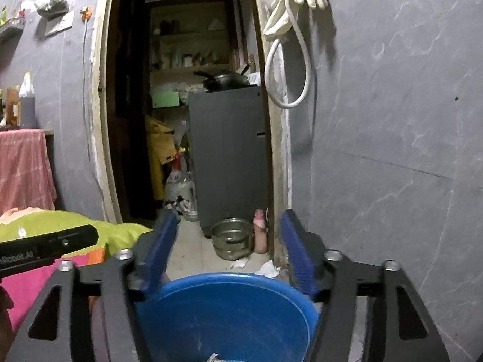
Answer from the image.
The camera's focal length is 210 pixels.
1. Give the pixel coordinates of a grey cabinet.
(231, 162)
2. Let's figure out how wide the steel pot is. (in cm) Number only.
20.9
